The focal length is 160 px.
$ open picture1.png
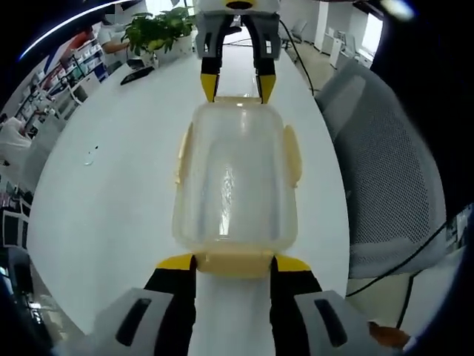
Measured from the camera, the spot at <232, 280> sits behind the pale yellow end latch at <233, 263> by 7.2 cm.
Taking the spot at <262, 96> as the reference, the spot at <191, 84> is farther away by 21.0 cm.
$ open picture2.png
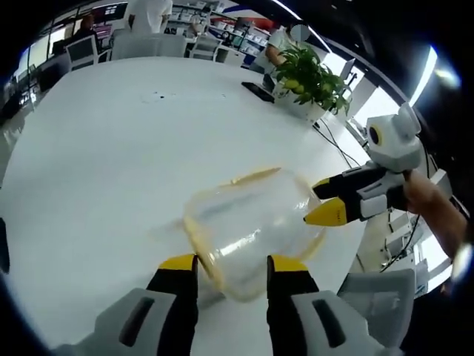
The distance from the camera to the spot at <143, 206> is 17.6 cm.
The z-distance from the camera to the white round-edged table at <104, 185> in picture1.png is 24.9 cm.
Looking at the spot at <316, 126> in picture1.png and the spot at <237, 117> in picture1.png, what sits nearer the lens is the spot at <237, 117> in picture1.png.
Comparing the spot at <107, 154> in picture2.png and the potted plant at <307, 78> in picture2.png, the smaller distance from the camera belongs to the spot at <107, 154> in picture2.png.
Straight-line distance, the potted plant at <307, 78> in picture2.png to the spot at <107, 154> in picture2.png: 70.1 cm.
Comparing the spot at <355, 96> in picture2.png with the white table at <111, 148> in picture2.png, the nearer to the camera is the white table at <111, 148> in picture2.png.
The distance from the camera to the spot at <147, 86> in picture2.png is 34.4 cm.
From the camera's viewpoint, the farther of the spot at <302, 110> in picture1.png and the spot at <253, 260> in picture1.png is the spot at <302, 110> in picture1.png.
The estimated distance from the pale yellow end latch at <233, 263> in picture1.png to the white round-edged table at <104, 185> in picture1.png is 31.7 cm.
